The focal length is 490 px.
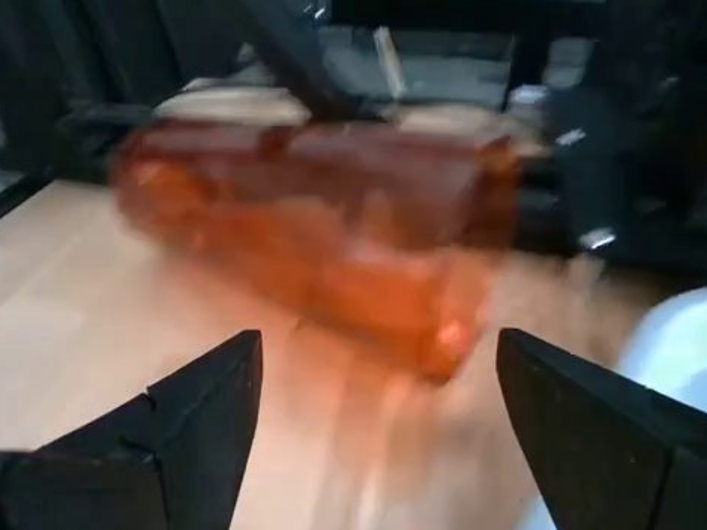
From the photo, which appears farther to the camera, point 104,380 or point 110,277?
point 110,277

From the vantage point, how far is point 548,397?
0.086 m

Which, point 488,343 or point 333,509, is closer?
point 333,509

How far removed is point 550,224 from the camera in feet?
0.796

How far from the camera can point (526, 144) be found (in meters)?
0.328

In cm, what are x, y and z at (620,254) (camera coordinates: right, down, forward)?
(11.7, -0.5, 21.7)

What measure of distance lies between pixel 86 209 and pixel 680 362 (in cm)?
29.5

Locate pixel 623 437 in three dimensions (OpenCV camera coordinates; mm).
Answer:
(37, 24, 67)

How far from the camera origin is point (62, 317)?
20.6 cm

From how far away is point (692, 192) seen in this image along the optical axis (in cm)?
21.8

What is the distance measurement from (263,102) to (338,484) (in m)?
0.297

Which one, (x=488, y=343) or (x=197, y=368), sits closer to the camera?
(x=197, y=368)

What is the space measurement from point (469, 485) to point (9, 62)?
0.291 metres

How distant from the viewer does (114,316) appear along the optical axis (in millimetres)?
208

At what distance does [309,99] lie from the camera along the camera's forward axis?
0.767 feet

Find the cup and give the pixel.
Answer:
(330, 219)

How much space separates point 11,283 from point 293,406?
0.153 m

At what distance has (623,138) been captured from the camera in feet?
0.922
